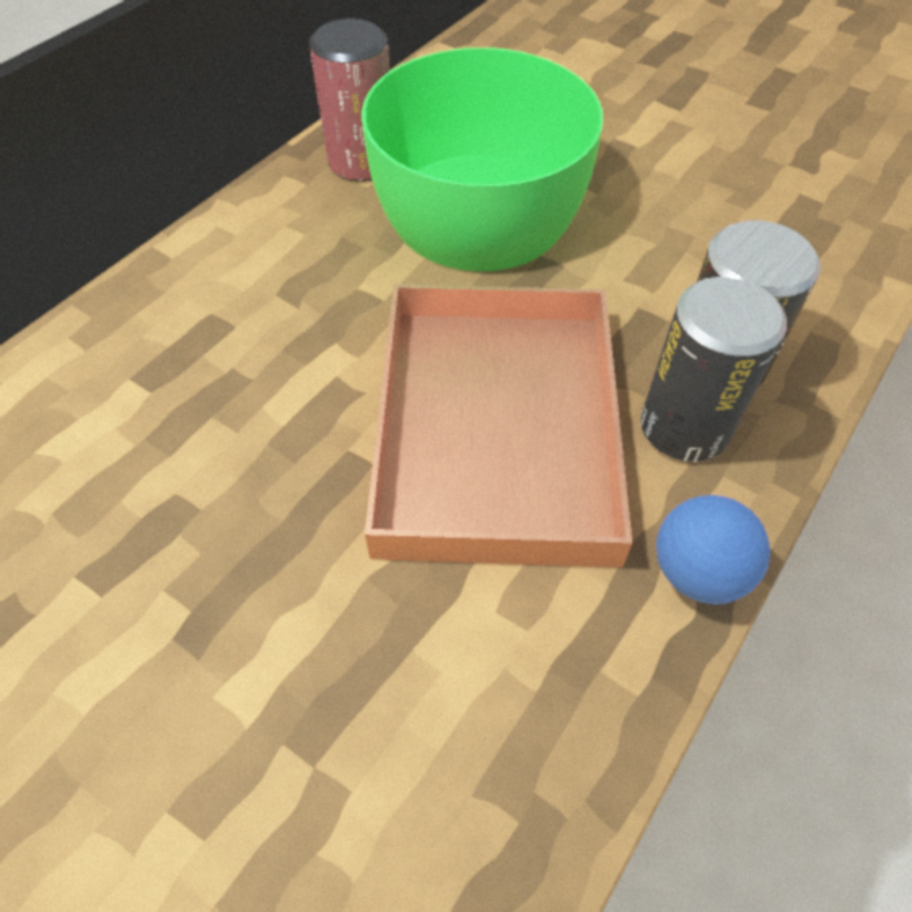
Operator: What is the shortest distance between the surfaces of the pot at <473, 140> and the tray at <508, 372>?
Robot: 41 mm
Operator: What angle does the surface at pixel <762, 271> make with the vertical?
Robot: 90 degrees
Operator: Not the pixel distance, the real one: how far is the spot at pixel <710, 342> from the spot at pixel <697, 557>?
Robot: 127 mm
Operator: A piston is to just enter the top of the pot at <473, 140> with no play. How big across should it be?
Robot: 191 mm
